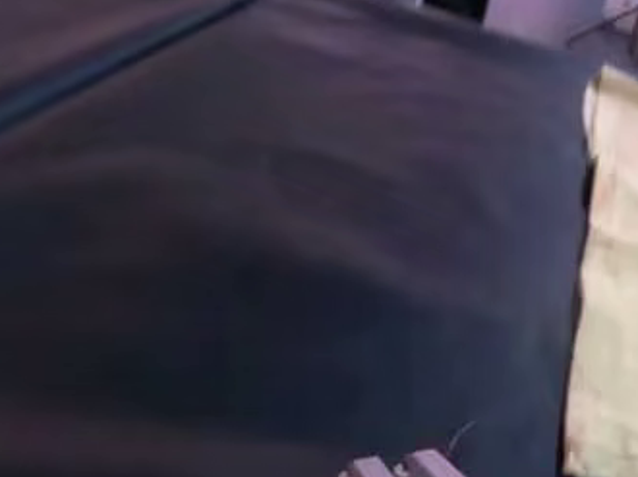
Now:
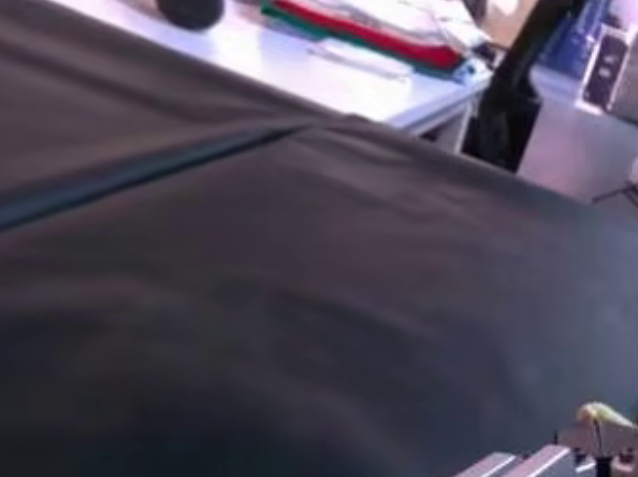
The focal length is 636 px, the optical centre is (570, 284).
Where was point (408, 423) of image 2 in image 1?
[402, 245]
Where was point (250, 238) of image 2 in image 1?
[242, 104]
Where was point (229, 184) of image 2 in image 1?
[210, 56]
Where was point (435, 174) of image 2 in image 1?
[398, 30]
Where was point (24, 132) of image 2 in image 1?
[10, 19]
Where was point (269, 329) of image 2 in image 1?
[277, 180]
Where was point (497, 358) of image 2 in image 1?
[470, 191]
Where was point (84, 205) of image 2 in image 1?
[91, 86]
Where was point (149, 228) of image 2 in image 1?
[154, 103]
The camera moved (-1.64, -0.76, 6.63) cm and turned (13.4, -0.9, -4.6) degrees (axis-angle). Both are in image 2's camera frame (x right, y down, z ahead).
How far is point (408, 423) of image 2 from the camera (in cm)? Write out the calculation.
Same point in image 1: (402, 245)
Lens distortion: small
Without the rotation = (402, 245) rotated by (-13.4, 0.9, 4.6) degrees = (409, 381)
Parallax in y = 381 − 423 = -42 px
Pixels from centre = 381 − 284 = 97 px
Depth = (focal length × move down − pixels from centre × move ahead) ÷ parallax = (636 × (-0.76) − 97 × 6.63) ÷ (-42) = (-483.36 − 643.11) ÷ (-42) = -1126.47 ÷ (-42) = 26.8 cm
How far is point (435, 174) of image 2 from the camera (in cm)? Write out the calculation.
Same point in image 1: (398, 30)
Lens distortion: small
Without the rotation = (398, 30) rotated by (-13.4, 0.9, 4.6) degrees = (433, 179)
Parallax in y = 179 − 174 = 5 px, too small to triangulate
Estimated depth ≈ 53.9 cm
